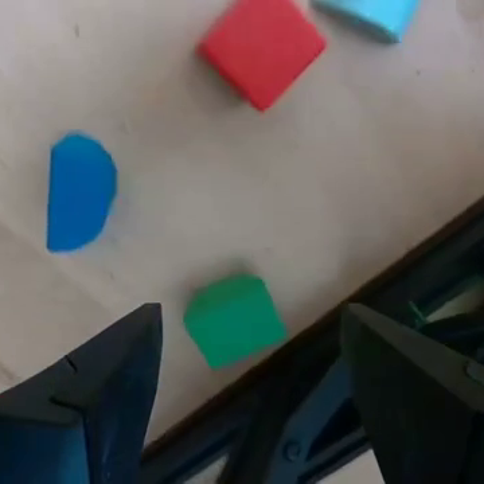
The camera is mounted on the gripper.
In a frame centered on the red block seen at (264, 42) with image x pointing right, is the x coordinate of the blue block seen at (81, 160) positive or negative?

negative

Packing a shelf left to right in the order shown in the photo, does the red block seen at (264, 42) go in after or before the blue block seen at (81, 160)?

after

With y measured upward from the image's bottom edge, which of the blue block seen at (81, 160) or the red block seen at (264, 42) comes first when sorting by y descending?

the red block

